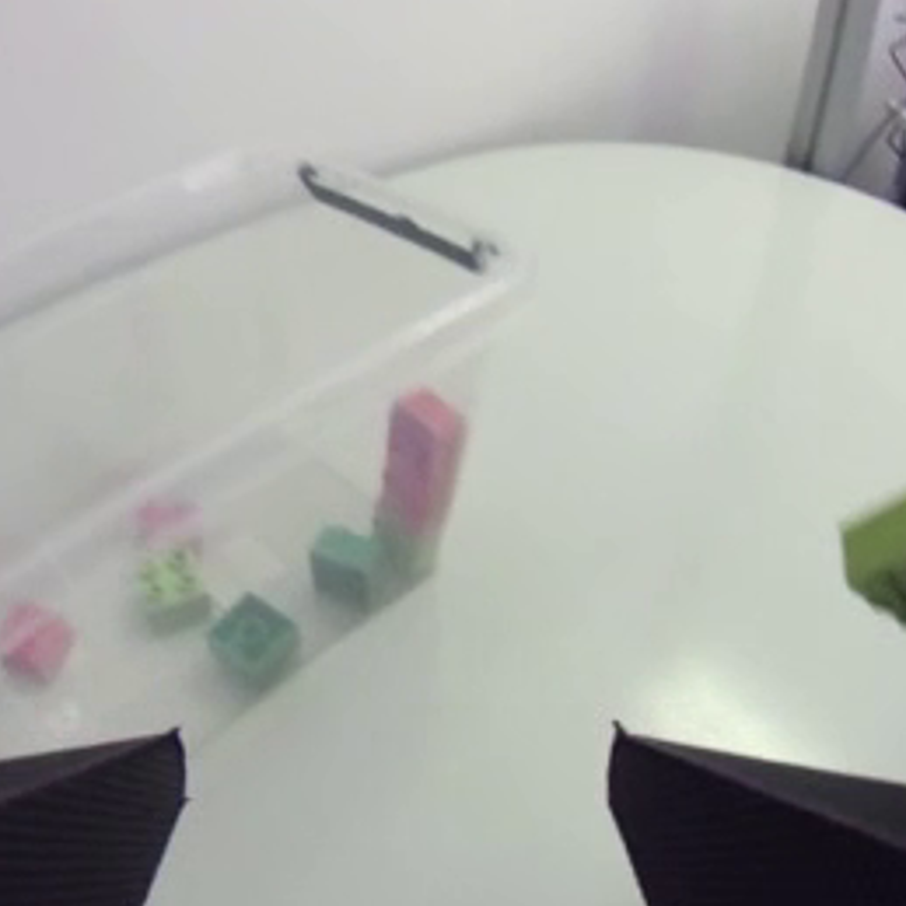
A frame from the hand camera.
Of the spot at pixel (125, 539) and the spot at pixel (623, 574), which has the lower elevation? spot at pixel (623, 574)
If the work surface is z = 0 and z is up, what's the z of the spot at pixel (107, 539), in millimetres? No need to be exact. 173
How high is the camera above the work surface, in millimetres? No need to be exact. 328
